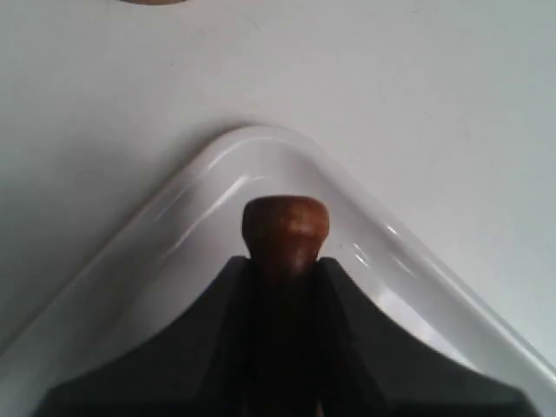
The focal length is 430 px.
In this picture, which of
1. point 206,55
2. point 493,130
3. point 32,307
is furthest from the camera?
point 493,130

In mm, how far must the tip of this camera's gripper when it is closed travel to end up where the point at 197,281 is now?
46

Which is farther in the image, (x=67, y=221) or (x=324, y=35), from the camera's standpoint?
(x=324, y=35)

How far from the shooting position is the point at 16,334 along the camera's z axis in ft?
0.46

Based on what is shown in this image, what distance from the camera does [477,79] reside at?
0.19m

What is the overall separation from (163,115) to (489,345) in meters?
0.15

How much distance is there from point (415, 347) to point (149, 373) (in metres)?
0.04

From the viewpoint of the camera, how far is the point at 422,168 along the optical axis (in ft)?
0.60

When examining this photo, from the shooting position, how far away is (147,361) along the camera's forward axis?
0.07 m

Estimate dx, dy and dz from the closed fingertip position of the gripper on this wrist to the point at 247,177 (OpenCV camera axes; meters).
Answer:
(-0.013, -0.039, 0.042)

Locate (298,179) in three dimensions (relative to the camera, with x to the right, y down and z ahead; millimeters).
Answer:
(8, -4, 166)

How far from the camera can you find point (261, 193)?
164mm

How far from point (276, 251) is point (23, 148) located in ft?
0.33

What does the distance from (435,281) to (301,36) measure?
113 millimetres

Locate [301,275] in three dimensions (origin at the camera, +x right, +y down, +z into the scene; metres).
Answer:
(0.006, 0.020, 0.103)

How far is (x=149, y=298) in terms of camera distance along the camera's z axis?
0.15 m

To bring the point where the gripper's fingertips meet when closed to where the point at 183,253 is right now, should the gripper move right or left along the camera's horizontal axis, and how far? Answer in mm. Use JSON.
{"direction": "left", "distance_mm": 35}

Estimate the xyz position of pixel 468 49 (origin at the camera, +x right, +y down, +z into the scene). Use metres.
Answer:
(0.086, -0.063, 0.194)

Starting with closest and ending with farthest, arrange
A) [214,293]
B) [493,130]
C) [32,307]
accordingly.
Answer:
[214,293]
[32,307]
[493,130]

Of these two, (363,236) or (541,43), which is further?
(541,43)

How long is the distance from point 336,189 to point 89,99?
3.82 inches

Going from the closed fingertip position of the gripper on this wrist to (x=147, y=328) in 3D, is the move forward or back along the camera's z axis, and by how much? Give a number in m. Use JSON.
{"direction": "forward", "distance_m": 0.029}

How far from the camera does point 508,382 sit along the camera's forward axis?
0.567ft

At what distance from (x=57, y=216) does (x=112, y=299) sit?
3.4 cm

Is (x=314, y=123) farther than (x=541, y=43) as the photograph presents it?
No

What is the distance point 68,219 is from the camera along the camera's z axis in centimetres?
14.9

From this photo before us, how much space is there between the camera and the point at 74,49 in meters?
0.16
